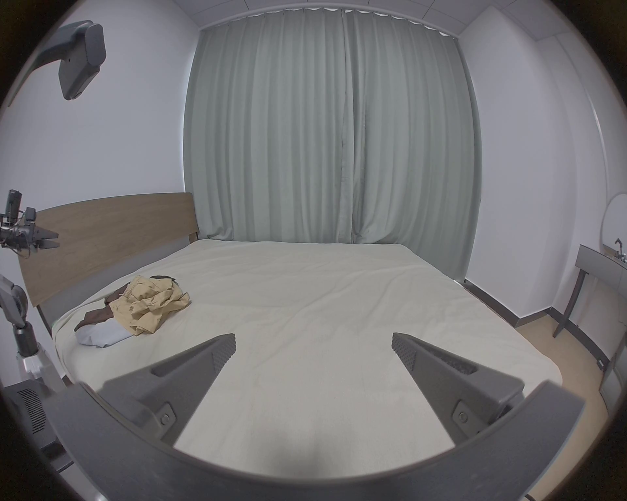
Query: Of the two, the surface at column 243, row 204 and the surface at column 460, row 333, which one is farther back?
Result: Of the surface at column 243, row 204 and the surface at column 460, row 333, the one sitting further away is the surface at column 243, row 204.
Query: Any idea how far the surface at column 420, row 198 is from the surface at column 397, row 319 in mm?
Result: In the real scene, the surface at column 420, row 198 and the surface at column 397, row 319 are separated by 1232 millimetres, point to point.
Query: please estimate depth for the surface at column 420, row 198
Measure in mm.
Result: In this image, the depth of the surface at column 420, row 198 is roughly 1288 millimetres.
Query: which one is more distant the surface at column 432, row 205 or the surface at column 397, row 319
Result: Of the surface at column 432, row 205 and the surface at column 397, row 319, the more remote from the camera is the surface at column 432, row 205.
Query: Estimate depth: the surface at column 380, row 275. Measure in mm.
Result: The surface at column 380, row 275 is at a depth of 839 millimetres.
